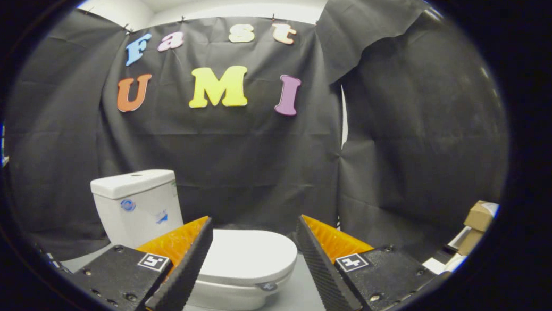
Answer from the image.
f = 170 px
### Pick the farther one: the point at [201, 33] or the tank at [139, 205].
The point at [201, 33] is more distant.

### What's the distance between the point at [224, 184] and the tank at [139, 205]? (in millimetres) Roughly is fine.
That's roughly 801 millimeters.

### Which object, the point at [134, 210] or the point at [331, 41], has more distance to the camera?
The point at [331, 41] is the farther one.

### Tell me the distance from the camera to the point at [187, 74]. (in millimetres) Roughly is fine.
Depth: 990 millimeters.

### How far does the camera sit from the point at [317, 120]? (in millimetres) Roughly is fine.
Around 1130 millimeters.

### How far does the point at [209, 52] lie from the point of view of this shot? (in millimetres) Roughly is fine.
Close to 989 millimeters.

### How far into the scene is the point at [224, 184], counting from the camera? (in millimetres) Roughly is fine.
The depth is 1162 millimeters.

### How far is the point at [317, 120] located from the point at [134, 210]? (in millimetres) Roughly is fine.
It's about 1142 millimeters.

